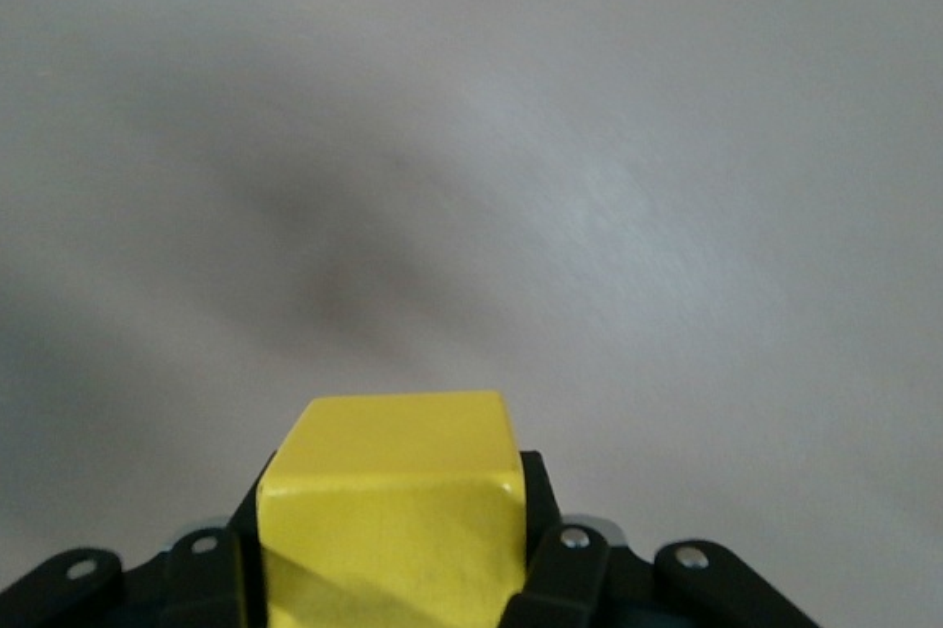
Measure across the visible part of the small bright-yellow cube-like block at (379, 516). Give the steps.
Physical span ≈ 5.1 cm
Endpoints: (256, 516), (525, 516)
Span in pixels = 525 - 256 = 269 px
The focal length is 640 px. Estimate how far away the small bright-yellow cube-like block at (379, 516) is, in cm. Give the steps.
Depth = focal length × physical span / span in pixels = 640 × 5.1 / 269 = 12.1 cm
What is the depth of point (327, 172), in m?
0.293
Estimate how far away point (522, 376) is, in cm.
30.2
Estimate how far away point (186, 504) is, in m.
0.314
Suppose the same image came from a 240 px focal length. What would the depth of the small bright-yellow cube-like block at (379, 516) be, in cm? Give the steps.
Depth = focal length × physical span / span in pixels = 240 × 5.1 / 269 = 4.6 cm
